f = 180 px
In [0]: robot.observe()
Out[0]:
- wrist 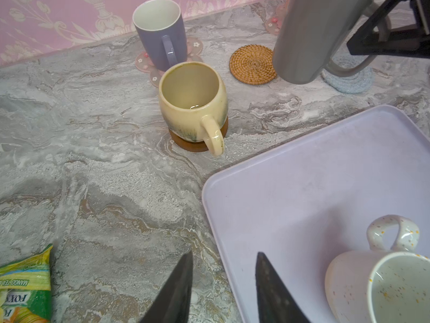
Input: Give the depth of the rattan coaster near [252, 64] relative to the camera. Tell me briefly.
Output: Somewhere near 38.0 cm.
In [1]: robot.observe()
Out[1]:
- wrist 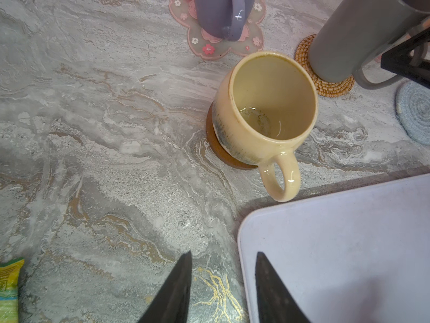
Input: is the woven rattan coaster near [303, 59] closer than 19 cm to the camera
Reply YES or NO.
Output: NO.
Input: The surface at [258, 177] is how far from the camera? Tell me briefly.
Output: About 24.3 cm from the camera.
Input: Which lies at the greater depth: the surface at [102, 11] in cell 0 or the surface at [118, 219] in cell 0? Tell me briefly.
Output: The farther one is the surface at [102, 11] in cell 0.
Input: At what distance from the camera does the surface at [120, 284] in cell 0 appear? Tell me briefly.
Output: The camera is 25.2 cm from the surface at [120, 284] in cell 0.
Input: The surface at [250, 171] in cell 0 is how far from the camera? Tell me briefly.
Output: Depth: 29.4 cm.
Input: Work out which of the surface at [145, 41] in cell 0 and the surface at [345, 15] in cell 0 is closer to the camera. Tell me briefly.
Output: That's the surface at [345, 15] in cell 0.
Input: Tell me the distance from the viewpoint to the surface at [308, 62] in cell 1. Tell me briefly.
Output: Close to 28.1 cm.
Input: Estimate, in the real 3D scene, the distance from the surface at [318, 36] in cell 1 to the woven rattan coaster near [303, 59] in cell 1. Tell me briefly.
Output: I get 3.3 cm.
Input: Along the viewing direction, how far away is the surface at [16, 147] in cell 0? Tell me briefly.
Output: Roughly 34.4 cm from the viewpoint.
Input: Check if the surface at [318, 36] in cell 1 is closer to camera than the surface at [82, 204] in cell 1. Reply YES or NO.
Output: NO.
